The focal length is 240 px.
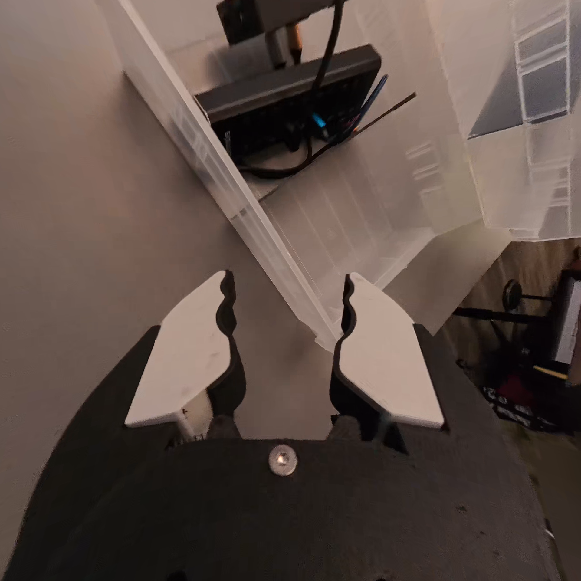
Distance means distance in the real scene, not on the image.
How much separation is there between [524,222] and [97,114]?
43.3cm

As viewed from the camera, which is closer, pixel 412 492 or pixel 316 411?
pixel 412 492

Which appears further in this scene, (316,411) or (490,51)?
(316,411)

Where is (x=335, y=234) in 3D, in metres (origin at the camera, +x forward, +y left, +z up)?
(0.294, -0.055, 0.067)

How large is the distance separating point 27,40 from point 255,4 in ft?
0.506

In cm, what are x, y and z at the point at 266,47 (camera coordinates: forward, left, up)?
(23.2, 2.3, 23.2)

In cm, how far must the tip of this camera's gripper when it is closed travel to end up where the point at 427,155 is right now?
22.0

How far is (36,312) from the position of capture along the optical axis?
0.179 m

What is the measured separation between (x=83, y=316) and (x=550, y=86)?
1.334 feet

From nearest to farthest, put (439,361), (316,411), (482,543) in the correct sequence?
1. (482,543)
2. (439,361)
3. (316,411)

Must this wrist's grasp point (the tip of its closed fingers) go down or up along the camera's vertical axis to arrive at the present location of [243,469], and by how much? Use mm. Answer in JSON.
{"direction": "down", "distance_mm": 45}

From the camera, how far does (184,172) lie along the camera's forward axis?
0.700ft

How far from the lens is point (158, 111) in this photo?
7.40 inches

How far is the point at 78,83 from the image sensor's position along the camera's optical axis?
0.176 m

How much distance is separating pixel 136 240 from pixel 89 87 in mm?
111

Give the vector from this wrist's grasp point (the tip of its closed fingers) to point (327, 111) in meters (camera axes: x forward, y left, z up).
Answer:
(0.081, -0.035, 0.156)

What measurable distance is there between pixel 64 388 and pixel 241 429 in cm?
16.3

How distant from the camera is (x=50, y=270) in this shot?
7.09 inches

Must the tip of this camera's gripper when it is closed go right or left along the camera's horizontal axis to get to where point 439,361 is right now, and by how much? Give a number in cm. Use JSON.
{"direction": "right", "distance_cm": 4.7}

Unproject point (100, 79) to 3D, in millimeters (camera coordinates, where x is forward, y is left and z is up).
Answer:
(181, 141, 157)

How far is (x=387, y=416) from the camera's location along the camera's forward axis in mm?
61

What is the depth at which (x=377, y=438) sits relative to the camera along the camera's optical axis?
2.58 inches

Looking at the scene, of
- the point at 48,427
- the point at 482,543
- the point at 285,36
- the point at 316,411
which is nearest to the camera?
the point at 482,543

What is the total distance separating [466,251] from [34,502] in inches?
20.63

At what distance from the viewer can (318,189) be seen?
0.276 meters

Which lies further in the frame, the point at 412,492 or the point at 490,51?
the point at 490,51

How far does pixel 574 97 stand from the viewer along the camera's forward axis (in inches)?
7.36
